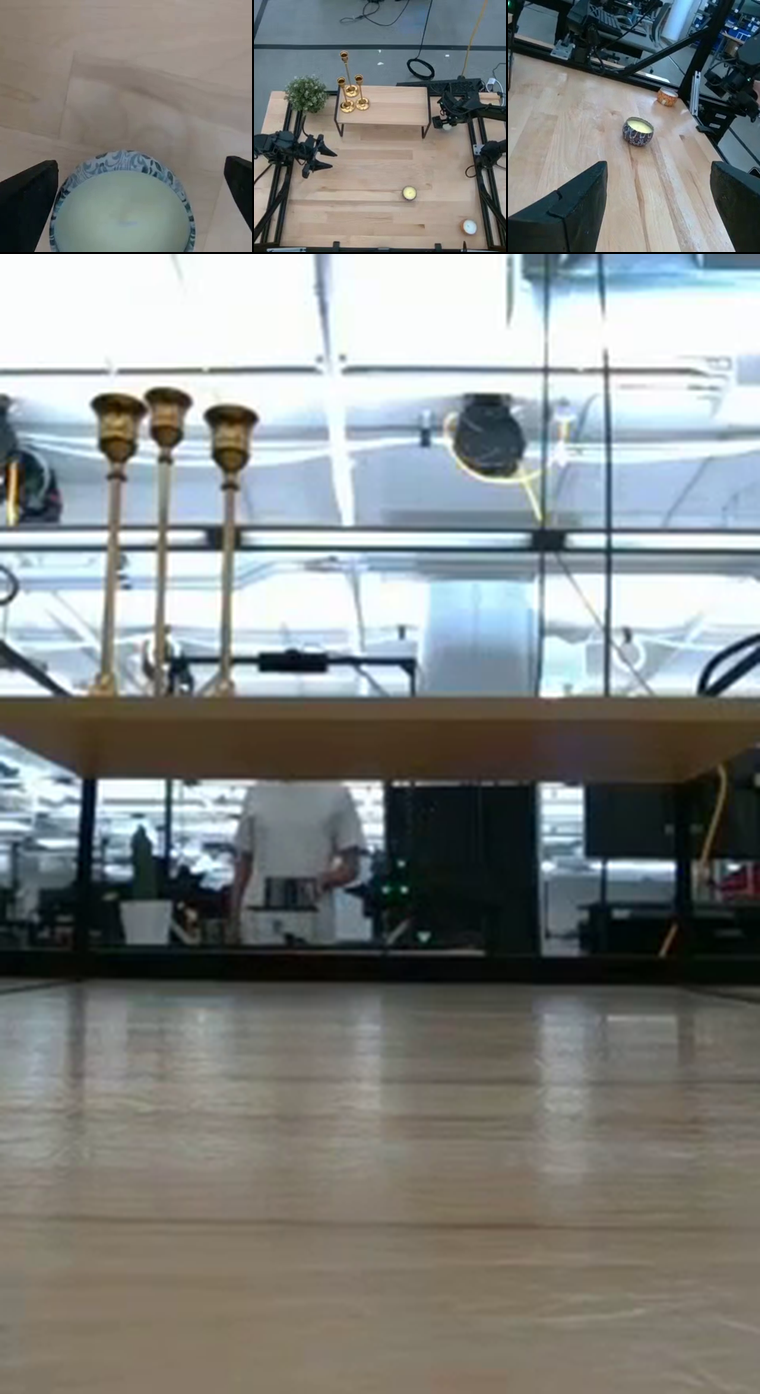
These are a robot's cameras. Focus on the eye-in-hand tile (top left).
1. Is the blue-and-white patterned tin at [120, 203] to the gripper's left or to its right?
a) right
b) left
b) left
